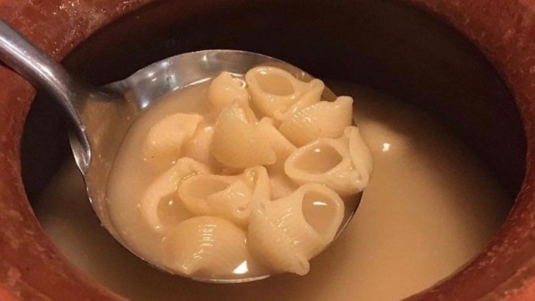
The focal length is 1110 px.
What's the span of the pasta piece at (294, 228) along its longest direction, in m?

0.029 meters

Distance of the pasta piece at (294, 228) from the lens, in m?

0.309 meters

